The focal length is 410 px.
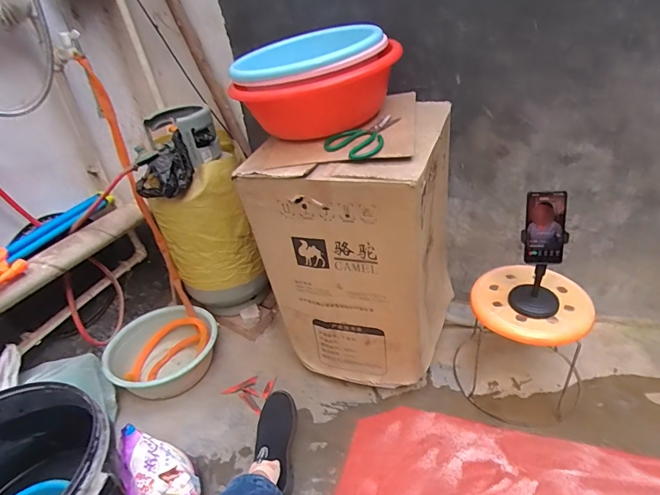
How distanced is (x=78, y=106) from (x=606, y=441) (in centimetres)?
172.4

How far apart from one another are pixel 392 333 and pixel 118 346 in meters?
0.87

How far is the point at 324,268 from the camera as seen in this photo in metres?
0.98

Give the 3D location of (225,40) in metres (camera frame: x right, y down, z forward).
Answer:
(-0.326, -0.648, 1.285)

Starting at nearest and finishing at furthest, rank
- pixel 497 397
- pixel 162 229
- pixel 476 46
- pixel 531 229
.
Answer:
pixel 531 229 → pixel 476 46 → pixel 497 397 → pixel 162 229

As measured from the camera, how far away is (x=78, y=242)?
3.662 ft

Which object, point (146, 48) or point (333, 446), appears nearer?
point (333, 446)

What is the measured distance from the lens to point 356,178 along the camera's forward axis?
0.77 meters

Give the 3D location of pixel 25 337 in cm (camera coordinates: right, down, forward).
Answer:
(-79.0, 23.3, 106.3)

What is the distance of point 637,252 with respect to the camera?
1.17 meters

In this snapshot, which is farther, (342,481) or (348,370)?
(348,370)

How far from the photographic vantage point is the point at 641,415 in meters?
1.04

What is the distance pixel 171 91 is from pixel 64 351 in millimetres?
880

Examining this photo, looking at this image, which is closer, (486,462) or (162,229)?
(486,462)

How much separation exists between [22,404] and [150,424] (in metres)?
0.39

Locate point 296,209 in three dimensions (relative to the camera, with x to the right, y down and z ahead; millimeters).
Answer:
(-73, -82, 890)

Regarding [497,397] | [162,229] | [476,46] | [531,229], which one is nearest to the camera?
[531,229]

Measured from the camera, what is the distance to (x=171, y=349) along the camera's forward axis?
4.439 ft

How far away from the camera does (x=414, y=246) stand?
2.784 feet

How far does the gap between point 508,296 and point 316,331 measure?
0.51 metres

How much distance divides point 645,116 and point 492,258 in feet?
1.75

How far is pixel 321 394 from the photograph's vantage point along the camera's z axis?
121.1 cm

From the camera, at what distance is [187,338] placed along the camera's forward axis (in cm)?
136.9
